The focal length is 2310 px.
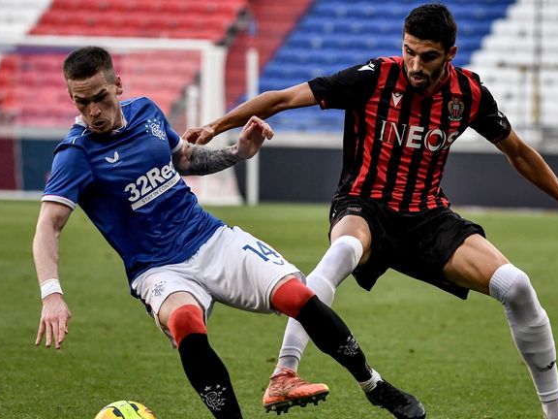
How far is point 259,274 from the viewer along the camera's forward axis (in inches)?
370

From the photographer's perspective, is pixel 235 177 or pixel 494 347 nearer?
pixel 494 347

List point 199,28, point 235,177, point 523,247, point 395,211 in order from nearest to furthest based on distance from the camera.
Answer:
point 395,211
point 523,247
point 235,177
point 199,28

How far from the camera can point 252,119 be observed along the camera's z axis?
393 inches

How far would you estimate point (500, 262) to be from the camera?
10398 mm

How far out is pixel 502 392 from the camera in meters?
12.2

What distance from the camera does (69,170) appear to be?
30.0 feet

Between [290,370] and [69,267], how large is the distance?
12.9 metres

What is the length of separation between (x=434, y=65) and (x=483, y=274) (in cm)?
98

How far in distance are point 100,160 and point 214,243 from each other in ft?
2.12

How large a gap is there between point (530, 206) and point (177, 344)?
34075 mm

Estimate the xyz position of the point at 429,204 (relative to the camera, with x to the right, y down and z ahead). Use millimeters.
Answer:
(726, -26, 11150)

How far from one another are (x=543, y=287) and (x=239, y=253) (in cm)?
1200

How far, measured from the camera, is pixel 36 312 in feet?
55.6

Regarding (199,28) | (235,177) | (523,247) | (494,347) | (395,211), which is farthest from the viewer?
(199,28)

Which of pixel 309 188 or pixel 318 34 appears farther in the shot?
pixel 318 34

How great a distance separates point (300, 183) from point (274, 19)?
9165 mm

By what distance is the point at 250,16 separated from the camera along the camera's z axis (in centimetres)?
4998

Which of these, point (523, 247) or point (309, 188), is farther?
point (309, 188)

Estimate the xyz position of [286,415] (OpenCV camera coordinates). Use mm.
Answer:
(34, 966, 10860)

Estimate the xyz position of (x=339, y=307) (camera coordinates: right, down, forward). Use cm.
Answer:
(49, 79, 1854)

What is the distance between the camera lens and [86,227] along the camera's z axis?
32245 millimetres

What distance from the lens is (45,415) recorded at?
34.2ft
